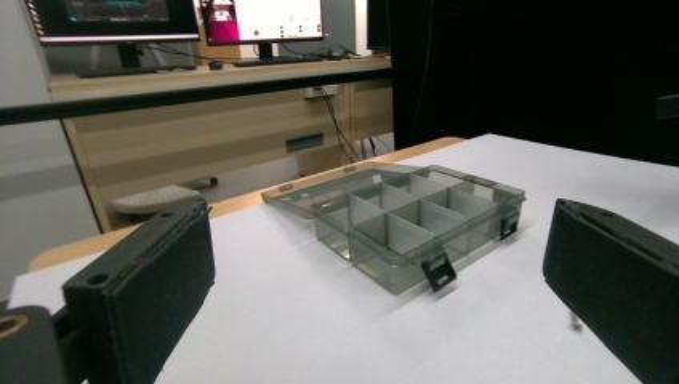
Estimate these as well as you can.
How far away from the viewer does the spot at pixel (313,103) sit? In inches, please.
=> 62.8 in
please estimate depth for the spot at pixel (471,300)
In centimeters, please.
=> 28.2 cm
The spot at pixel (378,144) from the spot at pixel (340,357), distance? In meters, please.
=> 2.050 m
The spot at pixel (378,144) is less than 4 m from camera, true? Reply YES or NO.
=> YES
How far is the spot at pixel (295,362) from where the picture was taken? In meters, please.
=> 0.233 m
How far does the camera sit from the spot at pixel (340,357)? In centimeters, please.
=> 23.5 cm
